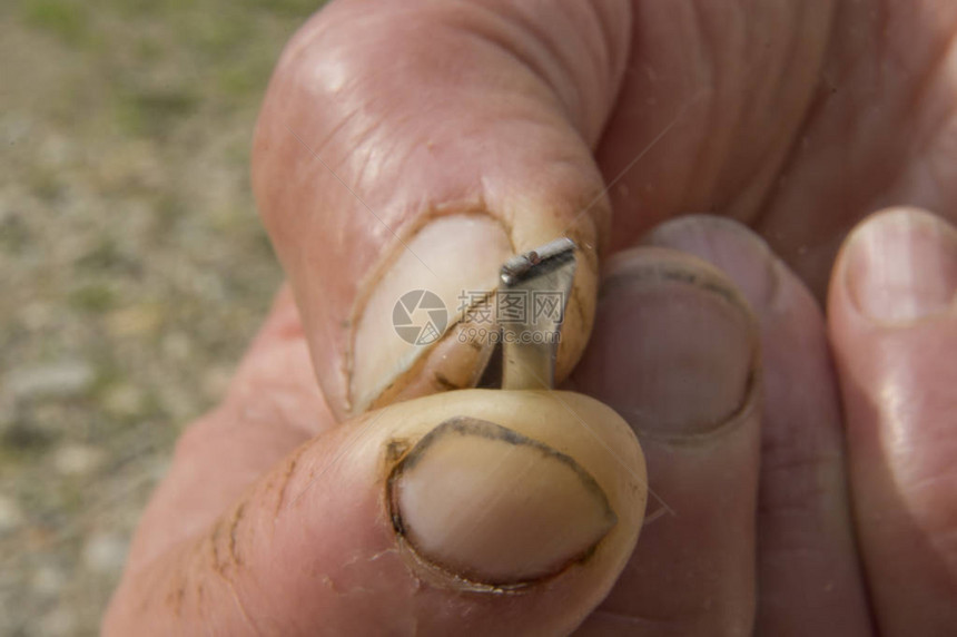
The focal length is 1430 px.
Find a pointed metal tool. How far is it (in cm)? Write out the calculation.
Location: (534, 313)
Edges: (521, 389), (548, 243)
Apparent size = √((548 − 521)² + (389 − 243)²) = 148 px
Real size ≈ 1.0 cm
Distance = focal length × real size / apparent size = 1430 × 1.0 / 148 = 9.7 cm
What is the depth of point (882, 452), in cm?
13.9
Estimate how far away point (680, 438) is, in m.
0.128
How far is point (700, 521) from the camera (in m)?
0.129
